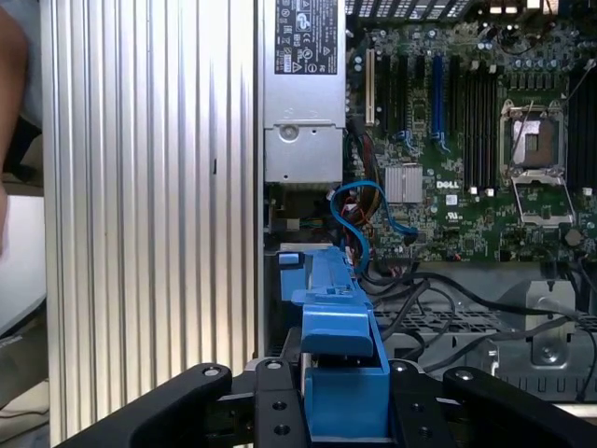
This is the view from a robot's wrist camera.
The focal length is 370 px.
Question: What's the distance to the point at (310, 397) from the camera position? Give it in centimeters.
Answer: Maybe 10.5 cm.

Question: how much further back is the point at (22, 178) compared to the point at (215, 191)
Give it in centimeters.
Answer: It's 11.8 cm deeper.

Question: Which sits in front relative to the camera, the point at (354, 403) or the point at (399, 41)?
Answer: The point at (354, 403) sits closer.

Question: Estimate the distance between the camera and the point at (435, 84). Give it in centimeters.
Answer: Depth: 43.2 cm.

